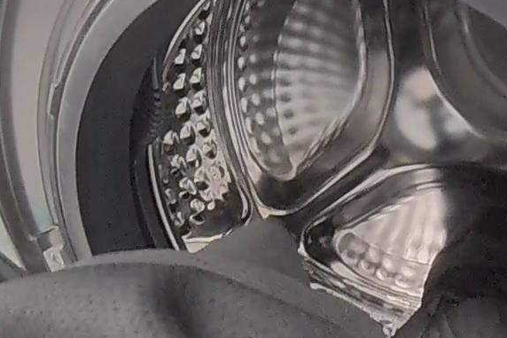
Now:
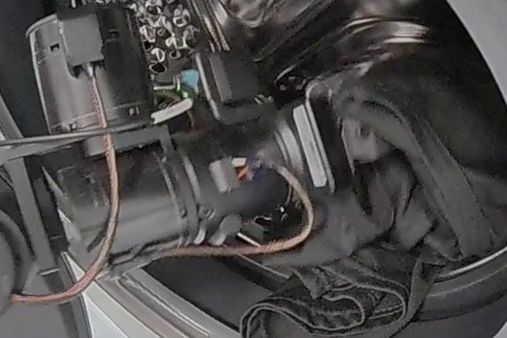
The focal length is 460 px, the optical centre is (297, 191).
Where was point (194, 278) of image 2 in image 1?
out of view
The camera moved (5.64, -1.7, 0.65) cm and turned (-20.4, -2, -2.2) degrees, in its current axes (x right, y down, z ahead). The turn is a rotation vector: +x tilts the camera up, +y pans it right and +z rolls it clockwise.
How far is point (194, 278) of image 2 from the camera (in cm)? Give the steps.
Match in image 1: out of view, so can't triangulate
Estimated depth ≈ 33.5 cm
